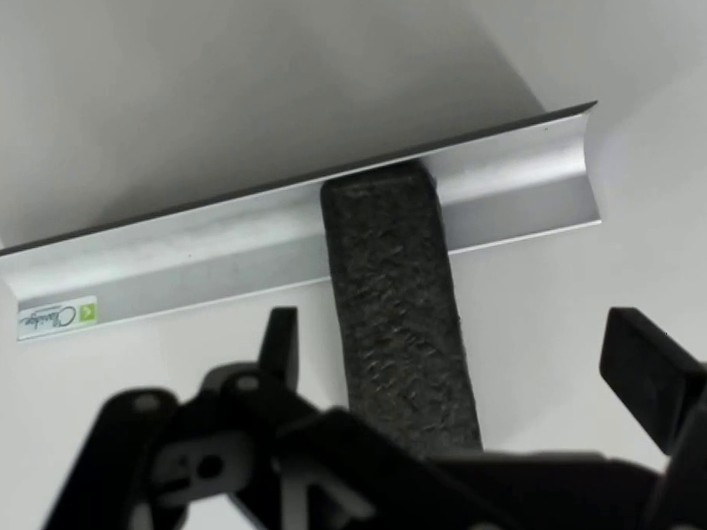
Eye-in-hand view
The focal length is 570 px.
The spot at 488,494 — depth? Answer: The spot at 488,494 sits about 8.6 centimeters away.
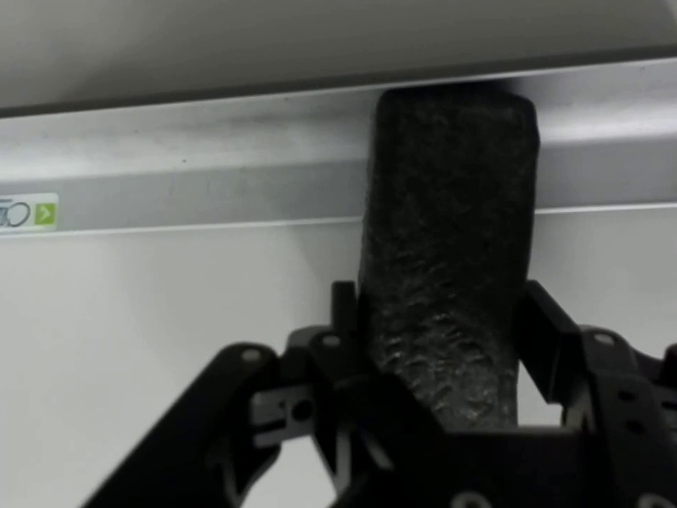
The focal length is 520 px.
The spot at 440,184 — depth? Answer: The spot at 440,184 sits about 15.1 centimeters away.
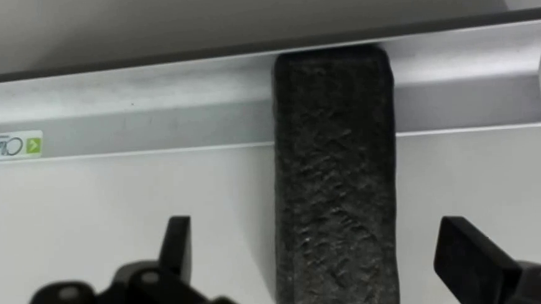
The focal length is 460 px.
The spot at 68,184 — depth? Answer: The spot at 68,184 sits about 25.9 centimeters away.
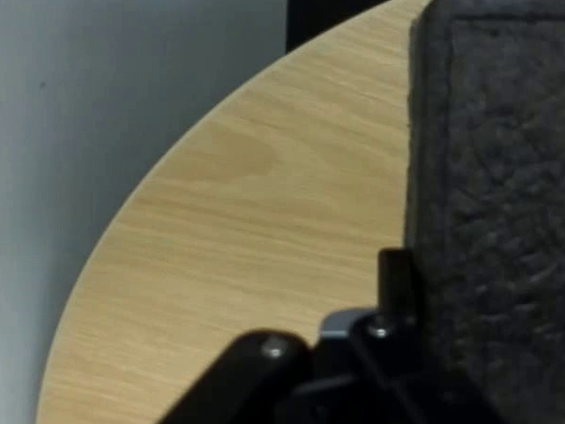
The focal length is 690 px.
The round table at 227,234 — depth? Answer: The round table at 227,234 sits about 38.5 centimeters away.
